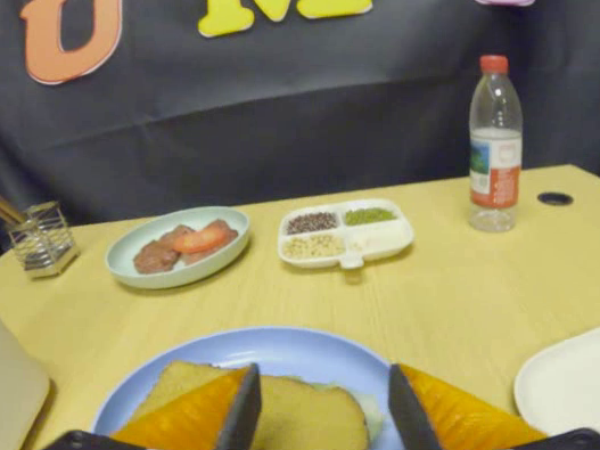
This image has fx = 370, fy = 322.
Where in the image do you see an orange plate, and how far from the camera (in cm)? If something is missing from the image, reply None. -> None
